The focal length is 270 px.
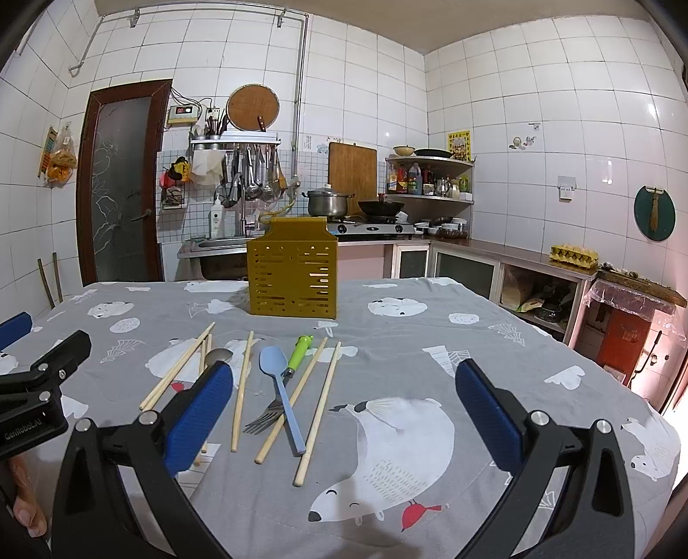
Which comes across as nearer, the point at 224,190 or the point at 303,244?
the point at 303,244

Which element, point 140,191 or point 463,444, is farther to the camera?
point 140,191

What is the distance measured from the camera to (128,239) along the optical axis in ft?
4.319

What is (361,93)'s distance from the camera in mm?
1853

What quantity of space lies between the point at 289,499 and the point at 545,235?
2033 millimetres

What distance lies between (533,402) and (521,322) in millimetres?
240

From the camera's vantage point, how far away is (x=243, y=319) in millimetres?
431

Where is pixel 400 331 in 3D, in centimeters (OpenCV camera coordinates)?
(8.5, 7.9, 40.0)

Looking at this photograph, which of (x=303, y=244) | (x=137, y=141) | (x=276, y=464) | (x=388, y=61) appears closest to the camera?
(x=276, y=464)

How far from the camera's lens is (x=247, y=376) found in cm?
27.6

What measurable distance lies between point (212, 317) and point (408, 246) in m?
1.431

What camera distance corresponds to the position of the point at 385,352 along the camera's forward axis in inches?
13.51

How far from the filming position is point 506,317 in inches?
17.48

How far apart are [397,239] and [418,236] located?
1.151 ft

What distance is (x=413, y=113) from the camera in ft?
7.053

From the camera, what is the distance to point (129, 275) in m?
1.371

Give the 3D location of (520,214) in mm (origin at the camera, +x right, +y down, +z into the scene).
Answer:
(1300, -483, 1648)

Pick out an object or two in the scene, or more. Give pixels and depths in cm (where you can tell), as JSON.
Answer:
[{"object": "yellow slotted utensil holder", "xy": [293, 274], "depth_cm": 43.5}, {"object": "green-handled fork", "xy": [298, 353], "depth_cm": 31.9}, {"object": "light blue spoon", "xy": [280, 384], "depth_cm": 25.6}, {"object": "grey spoon", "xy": [219, 355]}]
